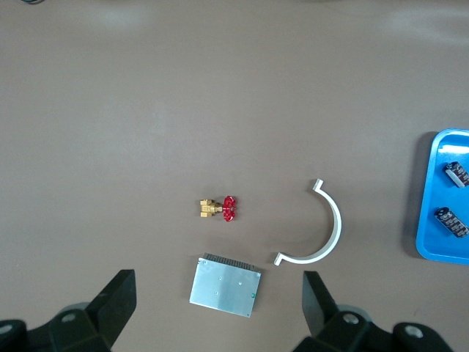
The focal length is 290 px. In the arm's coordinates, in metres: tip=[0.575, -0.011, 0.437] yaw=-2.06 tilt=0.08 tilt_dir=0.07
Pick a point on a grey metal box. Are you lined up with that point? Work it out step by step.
Grey metal box: at (225, 286)
Where the gripper would land: (241, 204)
Gap right in the image ≈ -0.035 m
Gap up in the image ≈ -0.162 m
Image right, in the arm's axes = (cos(yaw), sin(yaw)) = (cos(-2.06), sin(-2.06)) = (-0.470, -0.883)
Image up, in the arm's axes = (-sin(yaw), cos(yaw)) = (0.883, -0.470)
Move = gap right × image right + gap up × image up = -0.035 × (-0.470, -0.883) + (-0.162) × (0.883, -0.470) = (-0.127, 0.107) m
Goal = tip + move = (0.575, -0.011) + (-0.127, 0.107) = (0.448, 0.096) m
Distance to move = √((-0.127)² + 0.107²) = 0.166 m
Lined up (within 0.02 m)? 0.166 ≥ 0.02, so no
